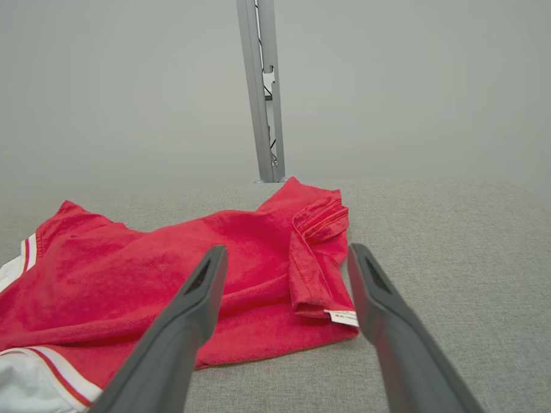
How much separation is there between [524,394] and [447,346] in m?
0.051

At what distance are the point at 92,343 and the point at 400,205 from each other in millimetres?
358

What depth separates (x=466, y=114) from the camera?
0.675 m

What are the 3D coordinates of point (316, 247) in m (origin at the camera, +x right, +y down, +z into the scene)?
(0.036, 0.038, 0.271)

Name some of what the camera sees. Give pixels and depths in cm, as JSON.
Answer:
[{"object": "metal post", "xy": [263, 83], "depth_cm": 68.6}, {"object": "red garment", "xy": [138, 276], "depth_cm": 26.0}, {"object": "grey worktop", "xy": [470, 276], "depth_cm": 26.3}]

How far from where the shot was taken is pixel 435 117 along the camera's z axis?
0.685 meters

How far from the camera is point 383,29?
61.3 centimetres

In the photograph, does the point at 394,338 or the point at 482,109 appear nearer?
the point at 394,338

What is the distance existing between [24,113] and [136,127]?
280mm

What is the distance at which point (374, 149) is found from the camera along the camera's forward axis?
736mm

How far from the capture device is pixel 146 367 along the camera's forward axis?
5.9cm

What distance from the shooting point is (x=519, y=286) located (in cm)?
24.9

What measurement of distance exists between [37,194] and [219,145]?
552mm

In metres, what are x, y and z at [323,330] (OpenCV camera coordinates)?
(0.035, 0.092, 0.215)

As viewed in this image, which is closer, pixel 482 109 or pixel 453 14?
pixel 453 14

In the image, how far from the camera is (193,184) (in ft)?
2.649

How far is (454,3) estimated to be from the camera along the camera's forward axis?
580mm

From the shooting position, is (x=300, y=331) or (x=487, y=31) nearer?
(x=300, y=331)
